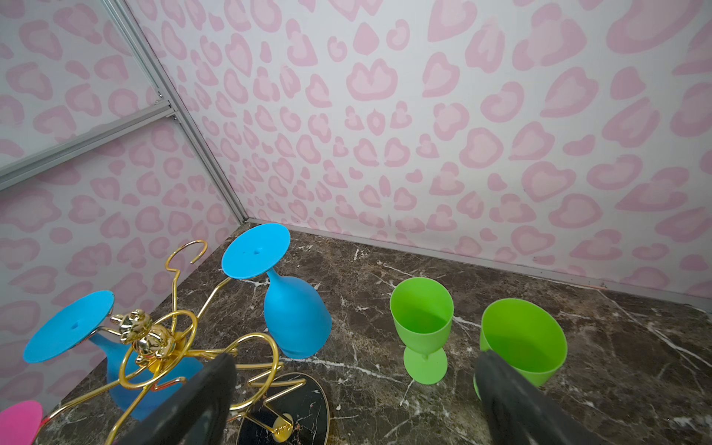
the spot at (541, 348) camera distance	30.8 cm
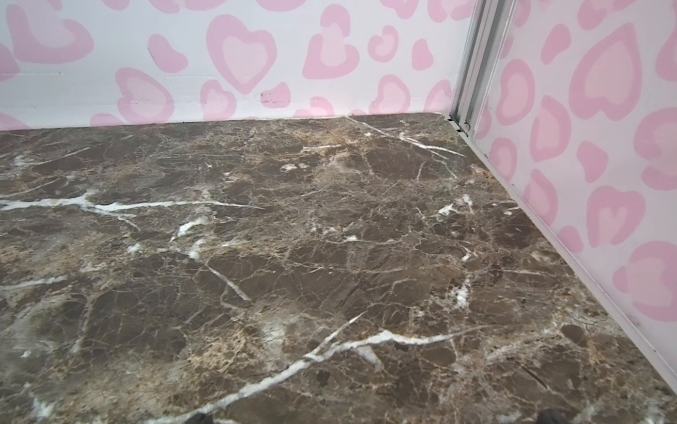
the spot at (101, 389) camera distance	17.9 cm
